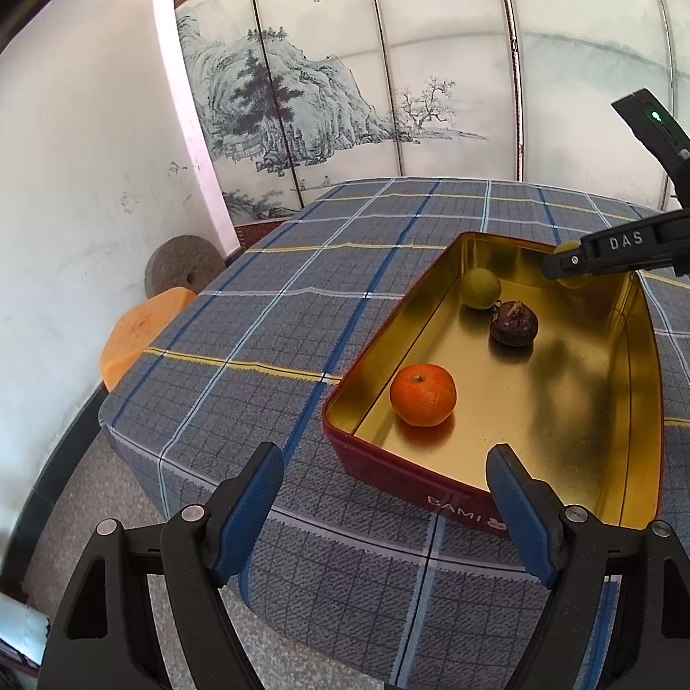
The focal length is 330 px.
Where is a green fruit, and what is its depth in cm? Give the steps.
Location: (480, 286)
Edge pixels: (479, 309), (482, 268)
Span in pixels = sqrt((482 - 479)^2 + (309 - 268)^2) = 41 px
Actual span: about 3.5 cm
Depth = focal length * actual span / span in pixels = 330 * 3.5 / 41 = 28.2 cm
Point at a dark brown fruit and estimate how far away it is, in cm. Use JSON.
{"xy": [515, 322], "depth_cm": 23.1}
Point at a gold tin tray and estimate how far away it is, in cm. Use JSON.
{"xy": [574, 403], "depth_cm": 19.8}
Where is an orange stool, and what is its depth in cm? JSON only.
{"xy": [141, 324], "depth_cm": 69.7}
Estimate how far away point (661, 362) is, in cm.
20.5
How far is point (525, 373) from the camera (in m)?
0.22
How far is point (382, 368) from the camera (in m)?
0.22
